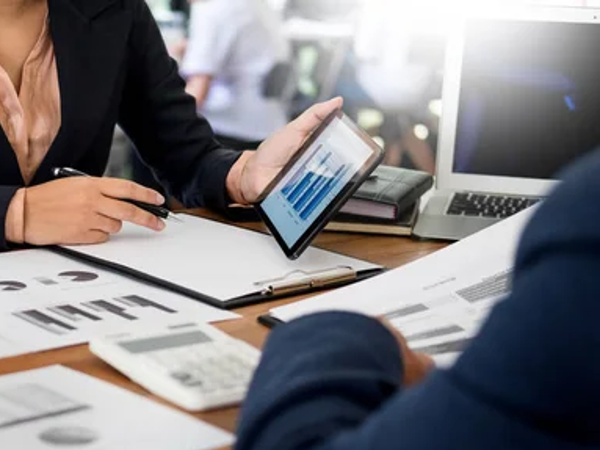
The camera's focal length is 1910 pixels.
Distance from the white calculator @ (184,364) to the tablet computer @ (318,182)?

The segment joining the tablet computer @ (318,182) and the white calculator @ (184,364) has a length of 0.40 m.

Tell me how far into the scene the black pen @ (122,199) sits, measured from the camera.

The estimated depth of the black pen @ (122,199) from the camera is 1.78 m.

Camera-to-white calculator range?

The distance between the lens and the white calculator is 1.38 m.

